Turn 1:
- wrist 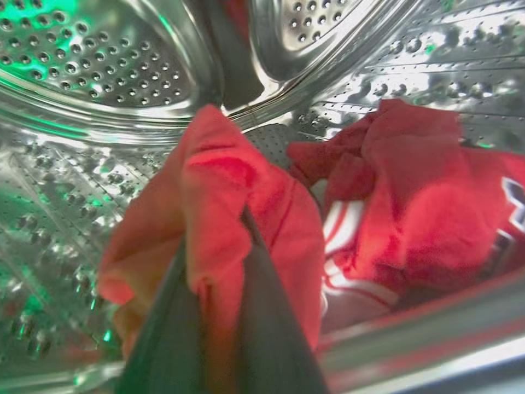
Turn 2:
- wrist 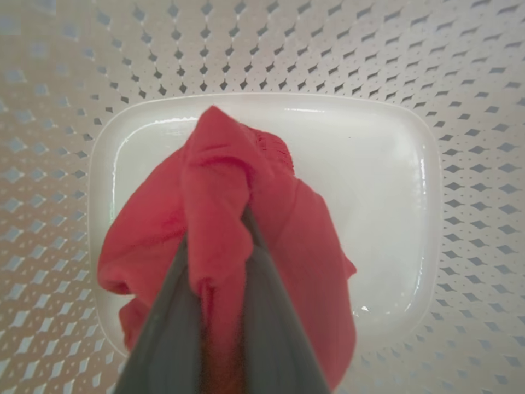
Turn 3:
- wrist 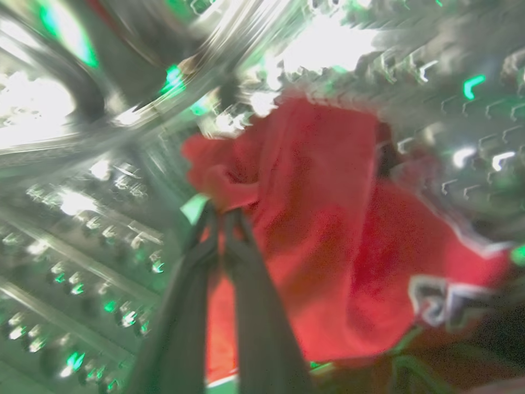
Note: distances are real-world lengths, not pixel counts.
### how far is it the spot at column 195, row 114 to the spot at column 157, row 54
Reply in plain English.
The distance is about 6.7 cm.

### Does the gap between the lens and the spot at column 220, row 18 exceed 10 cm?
Yep

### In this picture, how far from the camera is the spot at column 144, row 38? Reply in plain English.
About 22.7 cm.

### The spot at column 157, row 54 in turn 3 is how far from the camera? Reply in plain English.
About 24.5 cm.

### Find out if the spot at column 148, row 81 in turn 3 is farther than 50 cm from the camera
Nope

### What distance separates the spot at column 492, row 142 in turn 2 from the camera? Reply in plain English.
The spot at column 492, row 142 in turn 2 sits about 17.9 cm away.

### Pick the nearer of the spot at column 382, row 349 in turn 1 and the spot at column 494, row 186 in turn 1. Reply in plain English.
The nearer one is the spot at column 382, row 349 in turn 1.

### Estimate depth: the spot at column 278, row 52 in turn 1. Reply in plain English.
The depth is 31.5 cm.

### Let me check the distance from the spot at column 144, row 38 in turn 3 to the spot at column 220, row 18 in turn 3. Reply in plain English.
7.3 cm

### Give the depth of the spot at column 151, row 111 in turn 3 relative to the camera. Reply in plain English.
Roughly 28.1 cm from the viewpoint.

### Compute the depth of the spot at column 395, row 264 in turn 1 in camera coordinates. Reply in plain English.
It's 17.5 cm away.

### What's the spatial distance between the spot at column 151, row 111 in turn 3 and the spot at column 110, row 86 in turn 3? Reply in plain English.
Just about 4.7 cm.

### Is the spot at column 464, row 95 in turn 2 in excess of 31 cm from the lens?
Nope

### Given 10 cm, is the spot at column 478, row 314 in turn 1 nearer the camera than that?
Nope

